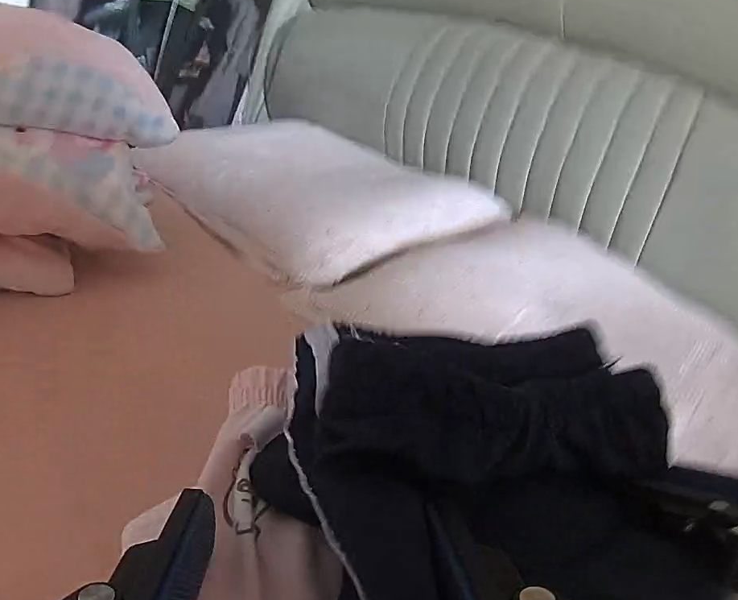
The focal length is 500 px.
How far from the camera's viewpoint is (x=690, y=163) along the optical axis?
22.59 inches

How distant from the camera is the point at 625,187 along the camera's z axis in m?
0.63

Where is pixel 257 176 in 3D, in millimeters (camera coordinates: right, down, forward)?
(-158, -183, 698)

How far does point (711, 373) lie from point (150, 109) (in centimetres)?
67.5

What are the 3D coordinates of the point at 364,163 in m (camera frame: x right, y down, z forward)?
(-0.005, -0.228, 0.806)

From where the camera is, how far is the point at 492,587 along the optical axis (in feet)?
0.25

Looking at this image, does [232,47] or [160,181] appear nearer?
[160,181]

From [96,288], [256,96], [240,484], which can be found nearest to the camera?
[240,484]

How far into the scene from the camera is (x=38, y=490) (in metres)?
0.23

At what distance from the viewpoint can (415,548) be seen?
3.75 inches

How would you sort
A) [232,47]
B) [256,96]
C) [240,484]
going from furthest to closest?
[232,47], [256,96], [240,484]

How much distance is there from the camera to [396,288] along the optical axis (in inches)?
20.10

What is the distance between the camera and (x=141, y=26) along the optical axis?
1445 millimetres

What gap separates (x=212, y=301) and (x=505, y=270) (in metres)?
0.33

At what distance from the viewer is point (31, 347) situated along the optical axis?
339 mm

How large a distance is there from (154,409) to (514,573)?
11.88 inches

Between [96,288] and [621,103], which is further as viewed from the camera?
[621,103]

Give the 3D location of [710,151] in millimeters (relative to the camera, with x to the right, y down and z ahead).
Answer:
(481, -227, 558)

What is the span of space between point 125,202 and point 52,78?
0.528ft

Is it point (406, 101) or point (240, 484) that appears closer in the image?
point (240, 484)

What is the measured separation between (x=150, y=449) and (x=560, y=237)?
58.6cm

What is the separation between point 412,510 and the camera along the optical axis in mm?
104

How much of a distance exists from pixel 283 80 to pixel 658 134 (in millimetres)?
822
